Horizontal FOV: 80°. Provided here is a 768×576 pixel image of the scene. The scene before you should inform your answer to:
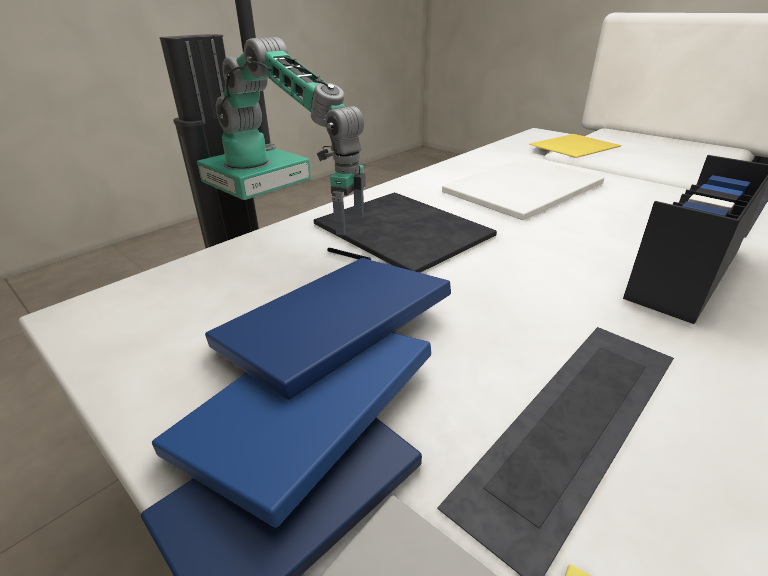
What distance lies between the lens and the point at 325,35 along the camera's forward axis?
3678 millimetres

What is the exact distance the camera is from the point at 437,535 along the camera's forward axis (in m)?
0.619

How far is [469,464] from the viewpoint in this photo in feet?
2.422

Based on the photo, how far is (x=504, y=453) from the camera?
751 mm

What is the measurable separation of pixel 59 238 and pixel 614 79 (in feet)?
10.992

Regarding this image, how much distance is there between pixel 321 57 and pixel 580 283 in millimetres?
3306

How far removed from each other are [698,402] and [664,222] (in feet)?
1.289

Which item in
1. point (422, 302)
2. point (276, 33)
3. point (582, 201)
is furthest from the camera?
point (276, 33)

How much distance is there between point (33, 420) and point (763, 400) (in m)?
2.277

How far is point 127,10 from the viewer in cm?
265.5

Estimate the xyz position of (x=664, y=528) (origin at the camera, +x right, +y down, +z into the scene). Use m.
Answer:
(0.398, 0.341, 0.646)

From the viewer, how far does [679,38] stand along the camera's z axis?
7.061ft

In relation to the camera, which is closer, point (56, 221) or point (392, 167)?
point (56, 221)

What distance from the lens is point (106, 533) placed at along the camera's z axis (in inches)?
54.35

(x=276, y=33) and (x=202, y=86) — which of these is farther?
(x=276, y=33)

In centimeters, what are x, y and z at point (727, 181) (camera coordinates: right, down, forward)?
(92.2, -28.6, 122.0)

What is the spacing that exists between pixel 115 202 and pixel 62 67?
804 millimetres

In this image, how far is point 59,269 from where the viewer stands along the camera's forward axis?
108.99 inches

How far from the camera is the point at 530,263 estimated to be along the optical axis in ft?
4.266

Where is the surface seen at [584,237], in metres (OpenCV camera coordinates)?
(0.634, -0.160, 1.439)

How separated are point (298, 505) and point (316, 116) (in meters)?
0.887

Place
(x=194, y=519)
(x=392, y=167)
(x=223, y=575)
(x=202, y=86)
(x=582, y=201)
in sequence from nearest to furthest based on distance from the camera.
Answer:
(x=223, y=575) → (x=194, y=519) → (x=202, y=86) → (x=582, y=201) → (x=392, y=167)

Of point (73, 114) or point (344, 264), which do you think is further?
point (73, 114)
